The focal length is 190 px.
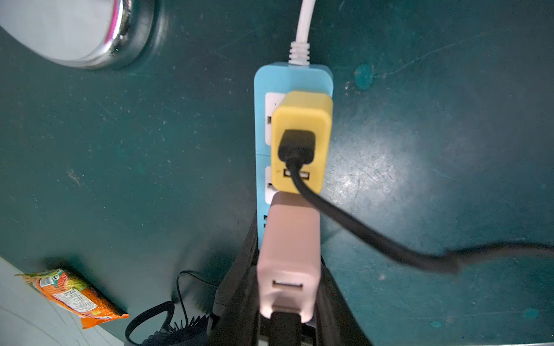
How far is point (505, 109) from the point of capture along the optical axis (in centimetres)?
12.9

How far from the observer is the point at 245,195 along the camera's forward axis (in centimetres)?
20.6

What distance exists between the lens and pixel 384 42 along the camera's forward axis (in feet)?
0.415

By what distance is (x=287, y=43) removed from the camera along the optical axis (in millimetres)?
138

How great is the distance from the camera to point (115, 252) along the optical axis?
31.2 cm

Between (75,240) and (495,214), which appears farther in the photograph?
(75,240)

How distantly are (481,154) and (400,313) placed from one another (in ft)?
0.660

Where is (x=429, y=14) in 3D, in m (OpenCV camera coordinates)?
(0.089, -0.087, 0.116)

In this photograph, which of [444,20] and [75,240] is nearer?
[444,20]

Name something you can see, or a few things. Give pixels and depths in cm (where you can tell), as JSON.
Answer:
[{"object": "yellow adapter", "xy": [301, 125], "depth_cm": 8.1}, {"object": "white cord", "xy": [304, 23]}]

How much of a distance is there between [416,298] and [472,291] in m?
0.052

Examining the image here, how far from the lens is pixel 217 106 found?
0.558 ft

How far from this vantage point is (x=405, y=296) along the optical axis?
0.225 metres

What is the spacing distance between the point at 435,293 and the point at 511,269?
6.9 centimetres

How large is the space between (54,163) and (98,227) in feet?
0.330

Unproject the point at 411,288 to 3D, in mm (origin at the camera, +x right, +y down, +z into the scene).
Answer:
(145, 124, 217)

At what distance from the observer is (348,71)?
138mm

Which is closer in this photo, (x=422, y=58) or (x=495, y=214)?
(x=422, y=58)
